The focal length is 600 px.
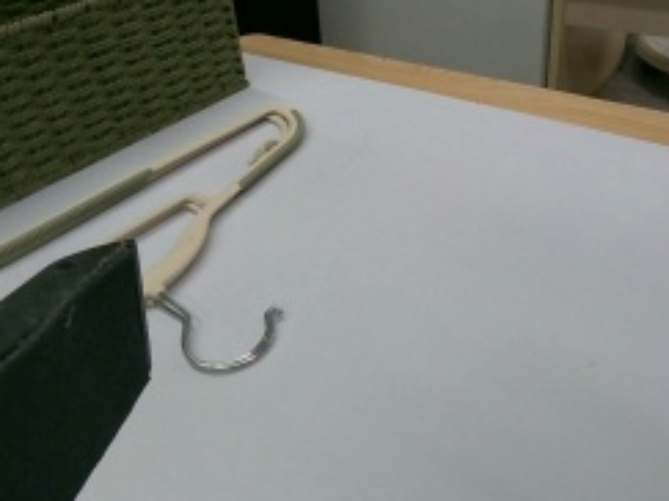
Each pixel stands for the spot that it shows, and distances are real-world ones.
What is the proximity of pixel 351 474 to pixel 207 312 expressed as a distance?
13.3cm

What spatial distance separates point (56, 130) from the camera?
469 mm

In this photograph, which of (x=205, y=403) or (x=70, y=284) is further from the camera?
(x=205, y=403)

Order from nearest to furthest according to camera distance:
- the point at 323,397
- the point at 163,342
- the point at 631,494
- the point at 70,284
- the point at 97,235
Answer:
the point at 70,284, the point at 631,494, the point at 323,397, the point at 163,342, the point at 97,235

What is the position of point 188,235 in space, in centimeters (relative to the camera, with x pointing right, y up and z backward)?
(-9.3, 1.0, -39.4)

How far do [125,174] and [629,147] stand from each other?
1.258ft

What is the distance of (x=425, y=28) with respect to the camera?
1647mm

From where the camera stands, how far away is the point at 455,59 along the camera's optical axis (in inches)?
64.72

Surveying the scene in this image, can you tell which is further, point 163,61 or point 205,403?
point 163,61

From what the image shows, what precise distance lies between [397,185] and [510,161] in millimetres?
85

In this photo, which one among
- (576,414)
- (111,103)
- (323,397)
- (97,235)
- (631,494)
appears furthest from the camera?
(111,103)

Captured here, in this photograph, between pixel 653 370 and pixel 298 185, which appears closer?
pixel 653 370

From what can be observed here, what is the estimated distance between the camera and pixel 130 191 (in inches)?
17.81

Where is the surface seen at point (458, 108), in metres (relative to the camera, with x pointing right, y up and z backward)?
(0.106, 0.121, -0.500)

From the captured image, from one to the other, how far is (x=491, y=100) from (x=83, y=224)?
0.354m

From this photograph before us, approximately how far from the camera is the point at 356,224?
39.0cm

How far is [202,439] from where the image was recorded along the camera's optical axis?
277 millimetres

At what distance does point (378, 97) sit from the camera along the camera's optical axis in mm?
536

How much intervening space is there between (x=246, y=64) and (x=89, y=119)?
210 mm

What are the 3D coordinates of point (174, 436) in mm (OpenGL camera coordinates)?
(-72, -84, -280)

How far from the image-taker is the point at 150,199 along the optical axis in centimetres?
44.6

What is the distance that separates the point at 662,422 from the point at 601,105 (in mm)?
338

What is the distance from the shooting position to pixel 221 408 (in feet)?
0.944
